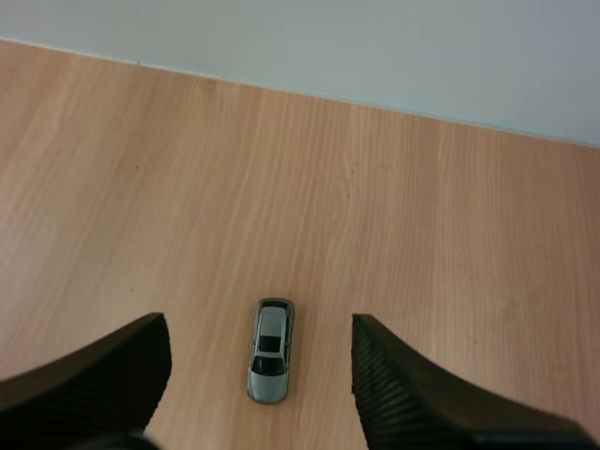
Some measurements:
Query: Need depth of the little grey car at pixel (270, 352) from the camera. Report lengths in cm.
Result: Close to 23.2 centimeters.
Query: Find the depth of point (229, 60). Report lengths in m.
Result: The depth is 0.312 meters.
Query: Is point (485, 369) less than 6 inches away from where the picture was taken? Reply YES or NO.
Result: NO.
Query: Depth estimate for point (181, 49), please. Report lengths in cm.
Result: Estimated at 30.9 centimeters.
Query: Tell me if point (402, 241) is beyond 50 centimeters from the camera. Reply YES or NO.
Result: NO.
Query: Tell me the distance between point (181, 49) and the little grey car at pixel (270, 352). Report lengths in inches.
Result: 10.2 inches or so.
